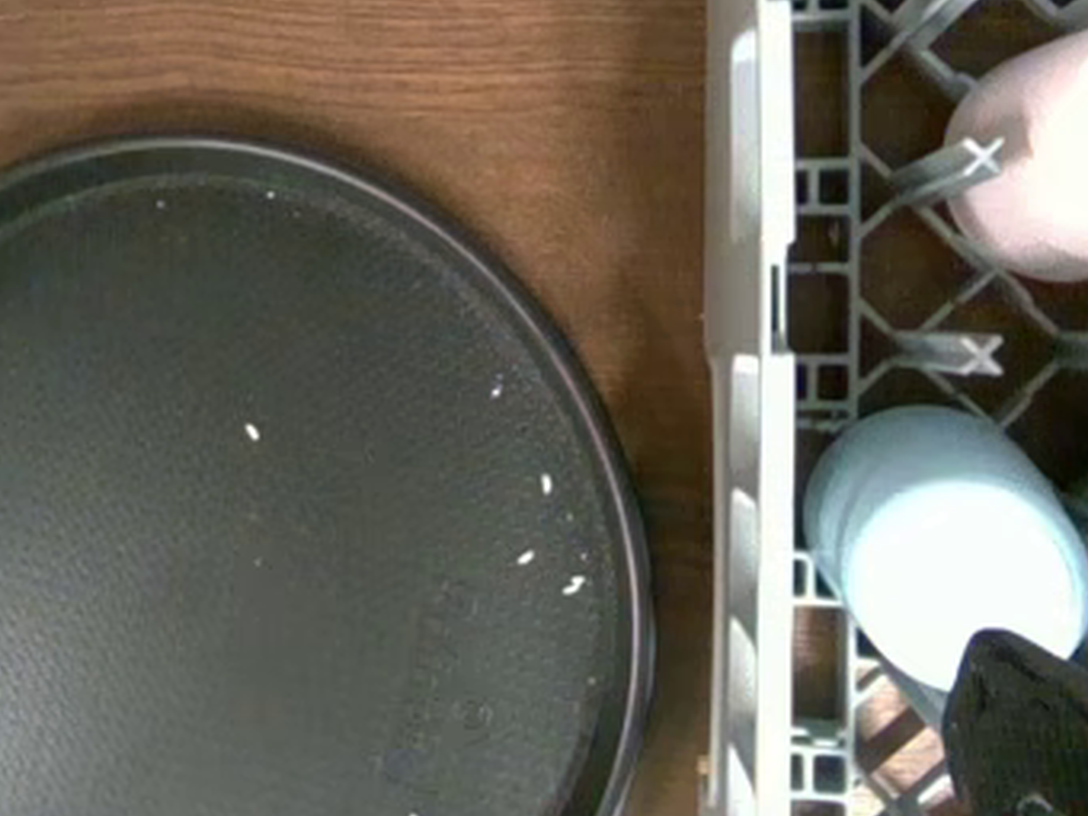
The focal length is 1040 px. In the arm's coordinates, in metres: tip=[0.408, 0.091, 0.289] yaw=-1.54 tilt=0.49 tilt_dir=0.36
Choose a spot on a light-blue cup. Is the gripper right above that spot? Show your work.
Light-blue cup: at (945, 545)
Where the gripper would land: (568, 425)
Offset right in the picture: about 0.099 m
Offset up in the picture: about -0.021 m
Picture right, in the arm's axes = (cos(yaw), sin(yaw)) = (cos(-1.54), sin(-1.54)) = (0.031, -1.000)
Picture up, in the arm's axes = (-sin(yaw), cos(yaw)) = (1.000, 0.031)
Move = offset right * picture right + offset up * picture up = 0.099 * (0.031, -1.000) + (-0.021) * (1.000, 0.031) = (-0.018, -0.100) m
New position = tip + move = (0.408, 0.091) + (-0.018, -0.100) = (0.390, -0.009) m
Distance to move = sqrt((-0.018)^2 + (-0.100)^2) = 0.102 m
Lined up (within 0.02 m)? 0.102 >= 0.02, so no
